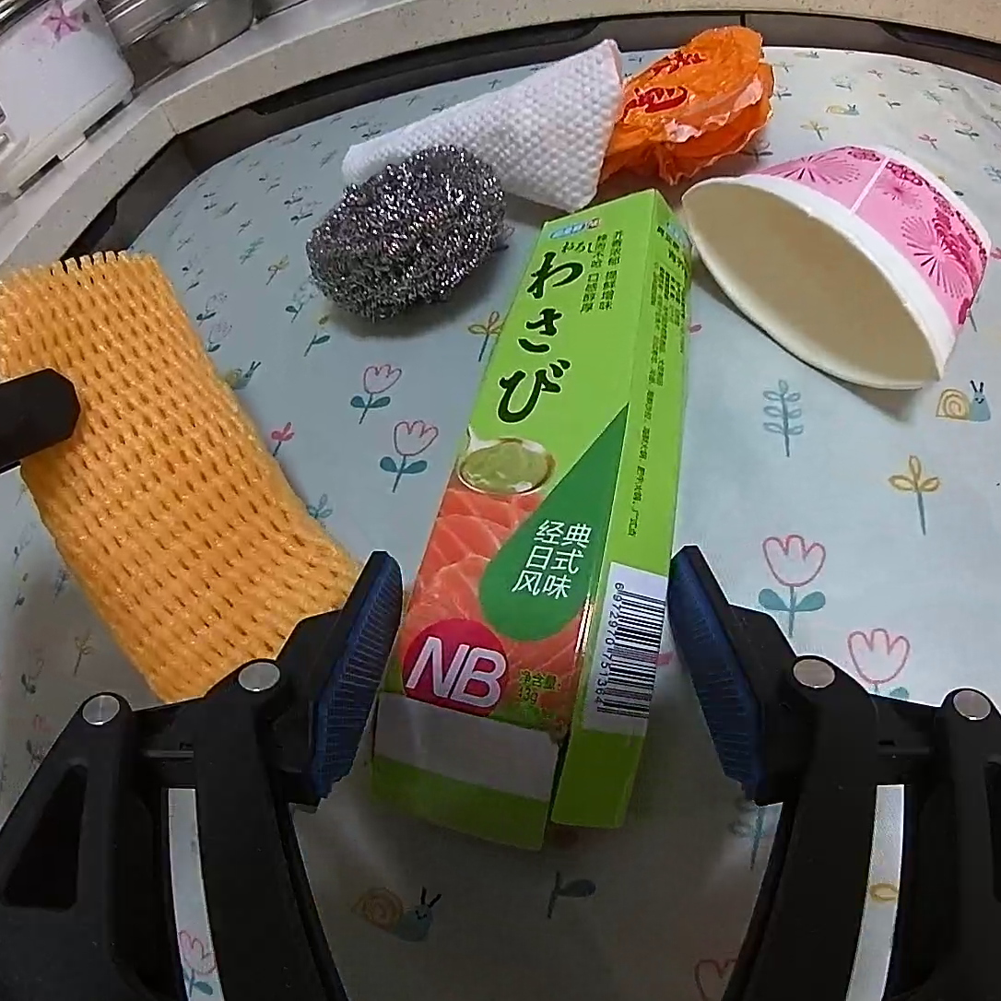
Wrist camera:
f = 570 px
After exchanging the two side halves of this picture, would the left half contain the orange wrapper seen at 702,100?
Yes
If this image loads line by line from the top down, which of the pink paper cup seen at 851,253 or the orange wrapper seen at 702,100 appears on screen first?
The orange wrapper
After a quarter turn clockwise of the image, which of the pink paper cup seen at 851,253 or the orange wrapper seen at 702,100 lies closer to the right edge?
The orange wrapper
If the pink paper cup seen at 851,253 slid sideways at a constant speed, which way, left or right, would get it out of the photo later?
Left
